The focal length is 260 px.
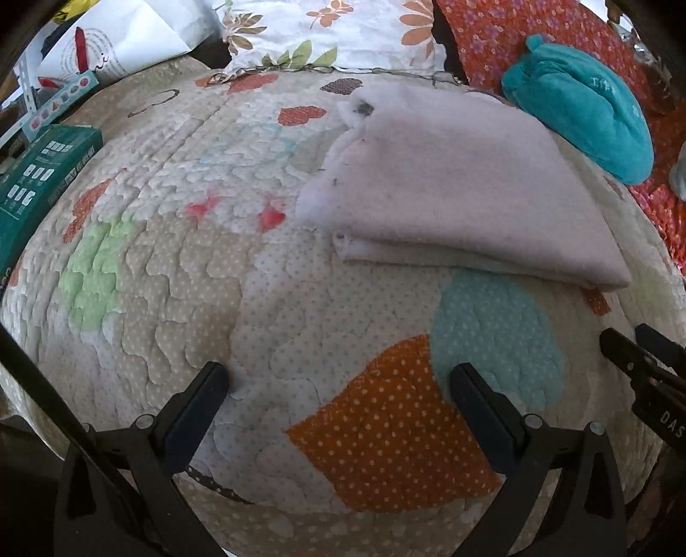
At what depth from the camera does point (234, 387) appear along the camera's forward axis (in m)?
0.103

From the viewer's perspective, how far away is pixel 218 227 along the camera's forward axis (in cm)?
14.4

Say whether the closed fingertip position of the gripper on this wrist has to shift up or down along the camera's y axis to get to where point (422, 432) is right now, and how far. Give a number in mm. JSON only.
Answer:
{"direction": "down", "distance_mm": 26}

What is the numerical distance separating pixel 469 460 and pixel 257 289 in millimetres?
128

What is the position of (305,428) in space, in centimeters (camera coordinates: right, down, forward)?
(-1.4, 5.8, 9.7)

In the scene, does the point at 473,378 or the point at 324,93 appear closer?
the point at 473,378

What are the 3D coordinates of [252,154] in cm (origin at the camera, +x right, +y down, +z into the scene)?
(-7.5, -11.5, 19.9)

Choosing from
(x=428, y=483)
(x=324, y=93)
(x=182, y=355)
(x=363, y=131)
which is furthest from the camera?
(x=324, y=93)

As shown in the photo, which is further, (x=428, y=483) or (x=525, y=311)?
(x=525, y=311)

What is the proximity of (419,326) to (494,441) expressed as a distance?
0.064 meters

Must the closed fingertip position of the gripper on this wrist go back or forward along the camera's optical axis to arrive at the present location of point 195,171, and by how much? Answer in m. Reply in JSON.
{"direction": "forward", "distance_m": 0.055}

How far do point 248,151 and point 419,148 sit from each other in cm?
15.4

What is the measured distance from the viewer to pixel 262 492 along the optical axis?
8.5 centimetres

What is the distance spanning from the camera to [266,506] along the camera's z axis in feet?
0.271

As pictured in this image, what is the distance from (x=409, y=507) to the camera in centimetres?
8.1

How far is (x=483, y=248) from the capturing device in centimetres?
10.6

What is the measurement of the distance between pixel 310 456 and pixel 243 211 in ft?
0.463

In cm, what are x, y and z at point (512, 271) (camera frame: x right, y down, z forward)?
(9.7, -0.9, 12.4)

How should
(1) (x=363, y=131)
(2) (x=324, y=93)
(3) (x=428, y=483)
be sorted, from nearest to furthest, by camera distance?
(3) (x=428, y=483) < (1) (x=363, y=131) < (2) (x=324, y=93)

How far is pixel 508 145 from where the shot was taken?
0.410 feet

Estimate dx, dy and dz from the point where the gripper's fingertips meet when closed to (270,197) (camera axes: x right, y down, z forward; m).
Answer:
(-0.045, -0.095, 0.033)

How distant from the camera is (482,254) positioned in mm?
115

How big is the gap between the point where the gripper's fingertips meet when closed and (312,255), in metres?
0.053

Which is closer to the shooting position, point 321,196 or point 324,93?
point 321,196

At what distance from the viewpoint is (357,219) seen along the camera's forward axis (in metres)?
0.108

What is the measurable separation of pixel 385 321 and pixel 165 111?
43.8 cm

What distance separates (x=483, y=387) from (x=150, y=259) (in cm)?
18.3
